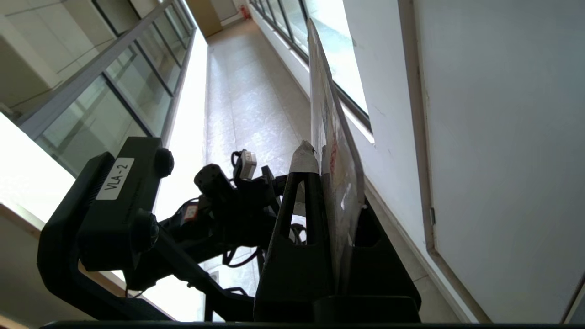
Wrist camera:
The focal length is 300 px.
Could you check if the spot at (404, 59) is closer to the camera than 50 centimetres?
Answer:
nope
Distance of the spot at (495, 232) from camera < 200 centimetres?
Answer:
yep
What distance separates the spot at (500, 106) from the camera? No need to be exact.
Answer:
55 centimetres
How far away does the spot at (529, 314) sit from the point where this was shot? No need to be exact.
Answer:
75 centimetres
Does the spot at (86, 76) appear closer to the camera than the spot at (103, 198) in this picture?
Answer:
nope
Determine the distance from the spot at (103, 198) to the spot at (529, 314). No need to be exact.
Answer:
101 centimetres
